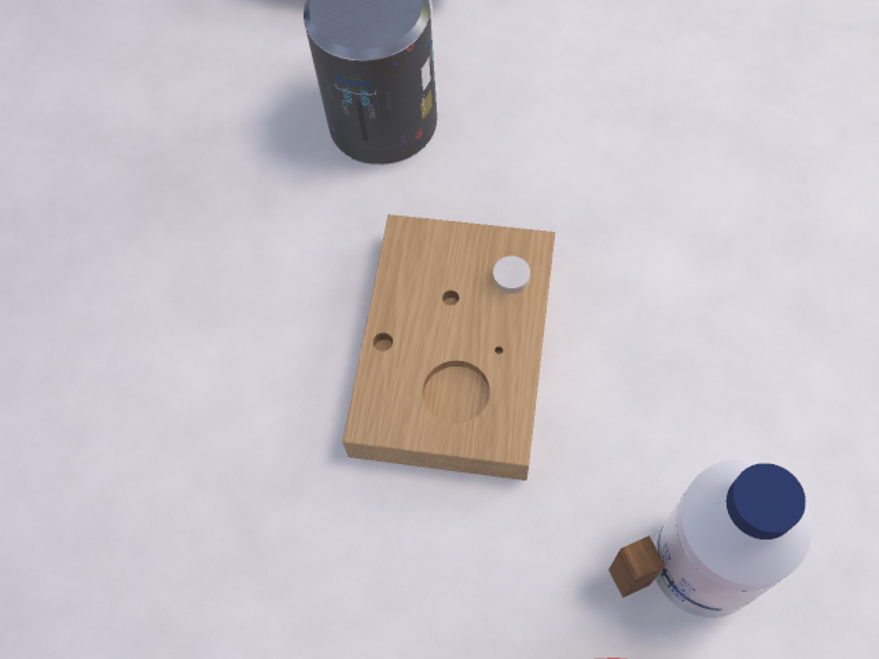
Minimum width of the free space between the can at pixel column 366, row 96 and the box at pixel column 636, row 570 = 29.2 cm
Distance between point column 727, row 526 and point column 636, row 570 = 6.6 cm
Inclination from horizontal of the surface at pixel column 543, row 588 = 0 degrees
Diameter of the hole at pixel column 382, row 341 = 1.2 cm
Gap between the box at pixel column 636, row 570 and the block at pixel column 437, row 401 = 6.6 cm
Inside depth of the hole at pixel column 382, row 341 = 0.9 cm
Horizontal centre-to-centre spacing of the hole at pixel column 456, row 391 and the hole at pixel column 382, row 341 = 5.3 cm
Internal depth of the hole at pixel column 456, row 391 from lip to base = 0.8 cm
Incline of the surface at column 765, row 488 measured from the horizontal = 0 degrees
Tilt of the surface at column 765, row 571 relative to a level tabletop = 57 degrees
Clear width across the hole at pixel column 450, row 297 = 1.0 cm
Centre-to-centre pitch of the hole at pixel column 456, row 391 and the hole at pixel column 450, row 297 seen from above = 5.9 cm
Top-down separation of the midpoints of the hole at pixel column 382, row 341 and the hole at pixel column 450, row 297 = 4.8 cm
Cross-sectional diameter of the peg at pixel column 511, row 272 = 2.2 cm
